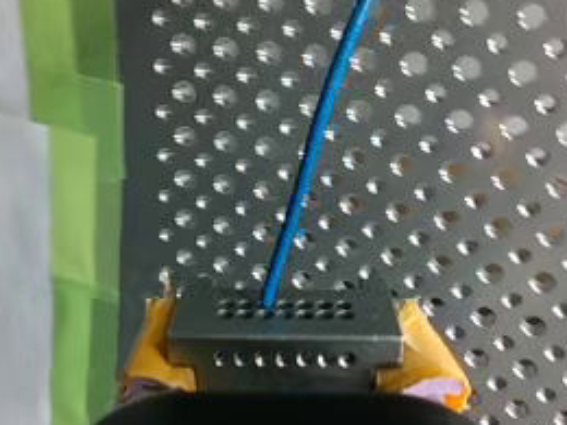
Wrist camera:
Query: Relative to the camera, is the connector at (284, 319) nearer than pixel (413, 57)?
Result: yes
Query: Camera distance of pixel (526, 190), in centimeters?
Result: 26.0 centimeters
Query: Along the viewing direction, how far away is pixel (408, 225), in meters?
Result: 0.279 meters
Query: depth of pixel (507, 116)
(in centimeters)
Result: 25.4 centimeters
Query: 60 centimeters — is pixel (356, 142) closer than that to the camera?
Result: yes
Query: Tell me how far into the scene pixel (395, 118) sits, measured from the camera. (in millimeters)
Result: 268 millimeters
